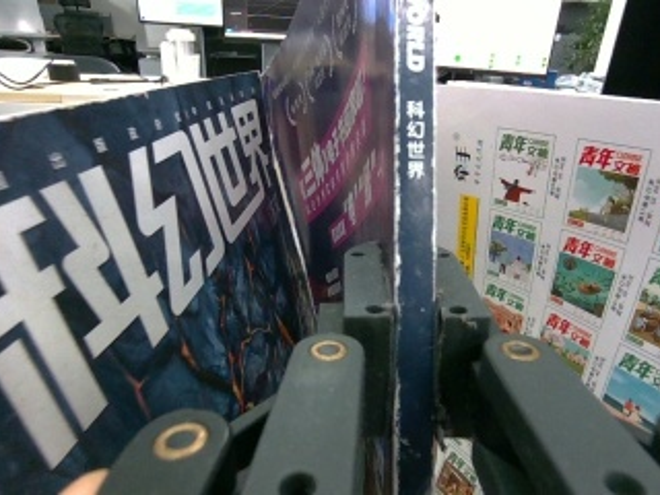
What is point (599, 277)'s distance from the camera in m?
0.166

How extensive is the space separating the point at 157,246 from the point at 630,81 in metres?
1.415

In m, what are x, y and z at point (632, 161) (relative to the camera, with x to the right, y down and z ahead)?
(0.103, -0.029, 0.145)

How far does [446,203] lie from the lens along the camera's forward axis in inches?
8.51

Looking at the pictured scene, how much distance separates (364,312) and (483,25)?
1910 mm

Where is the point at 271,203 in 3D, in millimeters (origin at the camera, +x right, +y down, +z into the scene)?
(-26, -20, 203)

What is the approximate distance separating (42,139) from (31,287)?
0.026m

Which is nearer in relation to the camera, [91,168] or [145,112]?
[91,168]

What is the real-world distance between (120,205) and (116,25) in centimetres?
528.8

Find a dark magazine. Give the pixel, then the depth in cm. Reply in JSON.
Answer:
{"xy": [130, 269], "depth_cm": 9.9}

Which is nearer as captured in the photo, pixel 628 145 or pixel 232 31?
pixel 628 145

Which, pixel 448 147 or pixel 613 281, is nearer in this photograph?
pixel 613 281

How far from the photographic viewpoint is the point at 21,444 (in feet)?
0.231

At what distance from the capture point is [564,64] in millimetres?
3563

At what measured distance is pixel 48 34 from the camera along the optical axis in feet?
14.822

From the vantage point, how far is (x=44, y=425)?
0.074m

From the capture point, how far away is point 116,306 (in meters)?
0.093

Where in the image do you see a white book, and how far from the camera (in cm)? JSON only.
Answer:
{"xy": [646, 236], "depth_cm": 14.8}

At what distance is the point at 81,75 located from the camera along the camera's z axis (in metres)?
1.650
